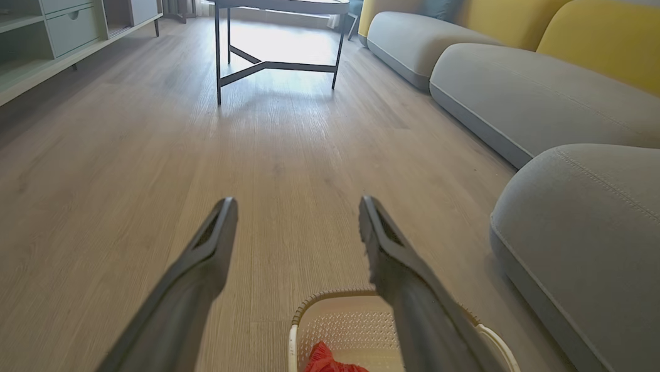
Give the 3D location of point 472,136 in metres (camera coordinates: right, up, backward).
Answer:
(0.667, 0.237, -1.477)

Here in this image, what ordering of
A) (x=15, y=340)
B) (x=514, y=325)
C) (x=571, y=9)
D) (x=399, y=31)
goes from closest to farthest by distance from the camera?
(x=15, y=340) → (x=514, y=325) → (x=571, y=9) → (x=399, y=31)

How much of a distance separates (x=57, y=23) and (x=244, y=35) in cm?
156.0

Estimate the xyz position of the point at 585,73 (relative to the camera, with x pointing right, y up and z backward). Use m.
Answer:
(0.972, 0.427, -1.181)

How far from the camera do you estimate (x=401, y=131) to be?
140.3cm

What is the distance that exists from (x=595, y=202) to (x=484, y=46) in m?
1.256

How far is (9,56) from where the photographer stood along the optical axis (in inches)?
39.18

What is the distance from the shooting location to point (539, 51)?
1678mm

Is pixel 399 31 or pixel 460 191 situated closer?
pixel 460 191

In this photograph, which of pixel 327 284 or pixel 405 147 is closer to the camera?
pixel 327 284

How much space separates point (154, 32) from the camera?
7.062 feet

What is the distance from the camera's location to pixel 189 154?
3.311 feet

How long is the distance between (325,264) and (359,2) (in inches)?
114.90

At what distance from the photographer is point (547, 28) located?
1642mm

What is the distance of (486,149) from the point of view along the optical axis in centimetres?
138.5

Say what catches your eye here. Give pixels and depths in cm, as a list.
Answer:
- low pale cabinet (2,46): 96.5 cm
- basket (341,324): 53.1 cm

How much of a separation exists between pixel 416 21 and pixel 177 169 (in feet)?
6.170

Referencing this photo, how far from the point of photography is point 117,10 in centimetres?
152.7
